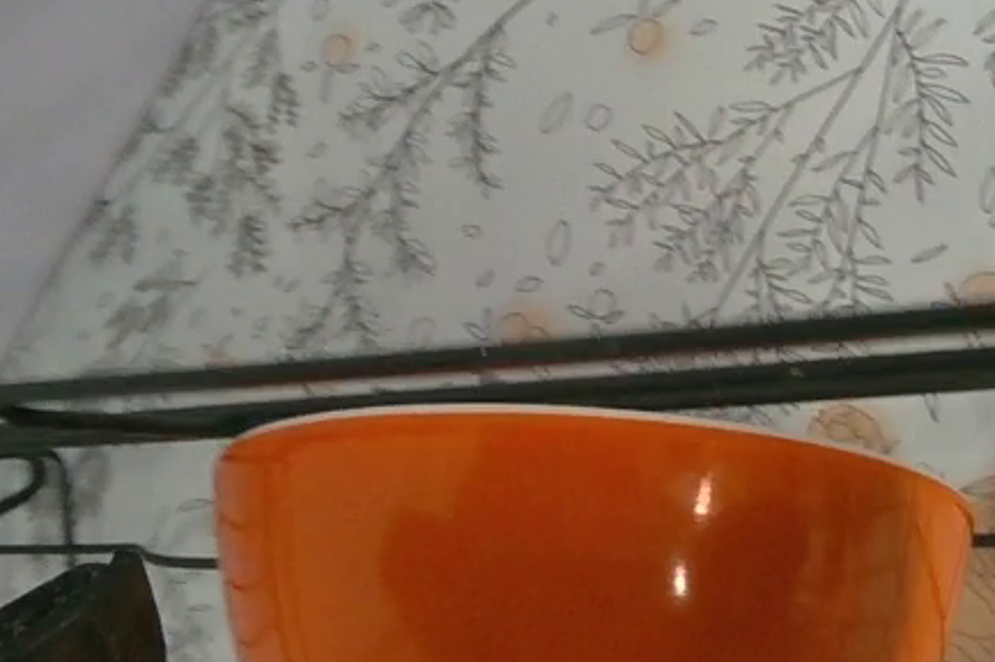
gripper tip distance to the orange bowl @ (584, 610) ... 17 mm
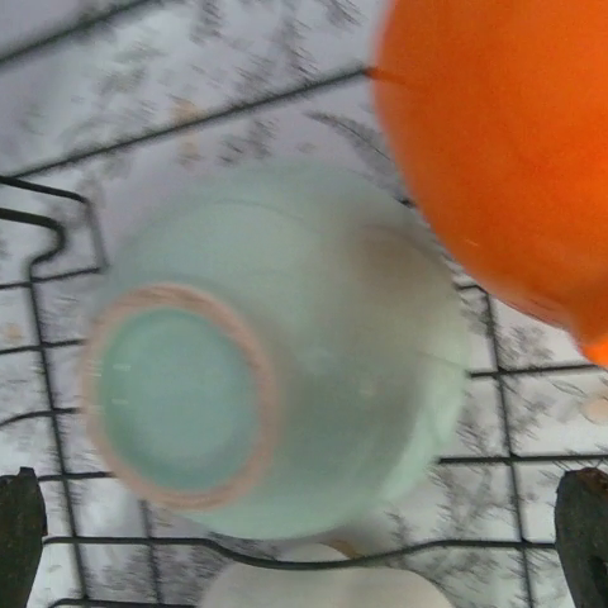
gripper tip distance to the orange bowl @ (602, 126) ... 73 mm
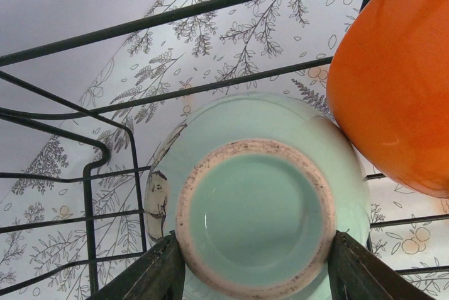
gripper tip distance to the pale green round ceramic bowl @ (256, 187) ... 23 mm
